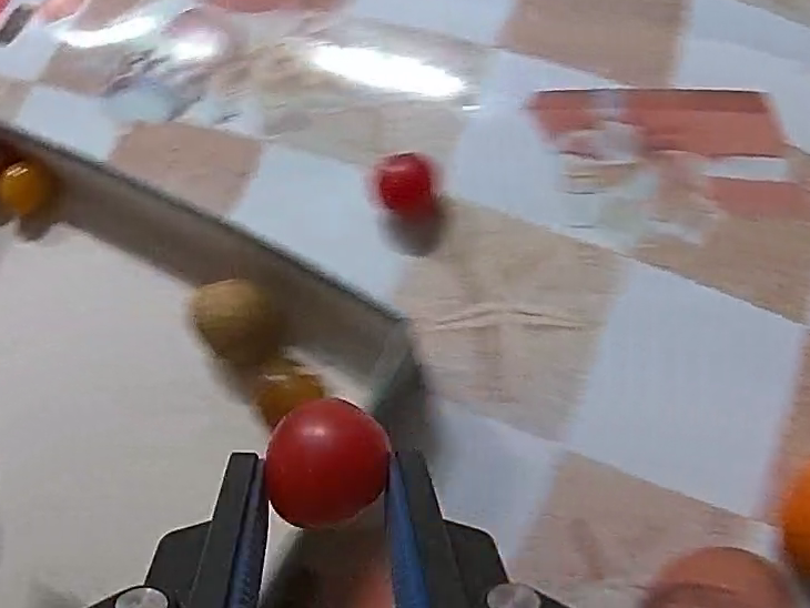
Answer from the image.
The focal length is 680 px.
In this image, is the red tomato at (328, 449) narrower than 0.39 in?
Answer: No
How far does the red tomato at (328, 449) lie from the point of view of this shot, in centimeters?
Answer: About 11.3 cm
